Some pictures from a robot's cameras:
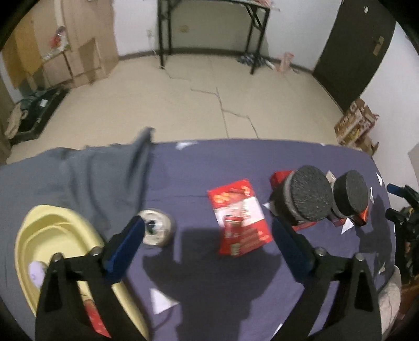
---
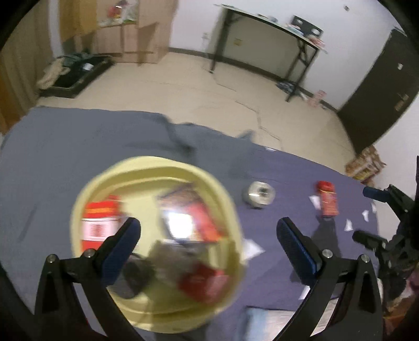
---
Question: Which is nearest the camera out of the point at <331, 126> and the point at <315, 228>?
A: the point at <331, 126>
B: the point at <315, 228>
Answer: B

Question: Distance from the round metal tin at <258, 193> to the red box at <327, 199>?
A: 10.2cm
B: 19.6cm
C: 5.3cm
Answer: B

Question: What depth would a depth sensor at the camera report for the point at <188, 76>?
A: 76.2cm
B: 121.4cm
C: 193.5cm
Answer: B

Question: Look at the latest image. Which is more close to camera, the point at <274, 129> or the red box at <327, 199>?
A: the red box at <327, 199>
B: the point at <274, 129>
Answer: A

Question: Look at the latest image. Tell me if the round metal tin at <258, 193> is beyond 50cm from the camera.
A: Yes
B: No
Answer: B

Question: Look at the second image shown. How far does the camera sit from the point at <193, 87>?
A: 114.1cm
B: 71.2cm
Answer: A

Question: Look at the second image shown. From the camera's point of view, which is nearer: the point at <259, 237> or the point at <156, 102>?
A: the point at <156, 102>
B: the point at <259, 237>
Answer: B

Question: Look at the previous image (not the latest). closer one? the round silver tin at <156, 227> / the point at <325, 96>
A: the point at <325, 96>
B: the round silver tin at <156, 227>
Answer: B

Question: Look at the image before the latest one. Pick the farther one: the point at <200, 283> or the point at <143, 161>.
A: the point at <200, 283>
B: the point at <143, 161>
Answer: B

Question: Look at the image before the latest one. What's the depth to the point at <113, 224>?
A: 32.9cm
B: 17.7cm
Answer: B

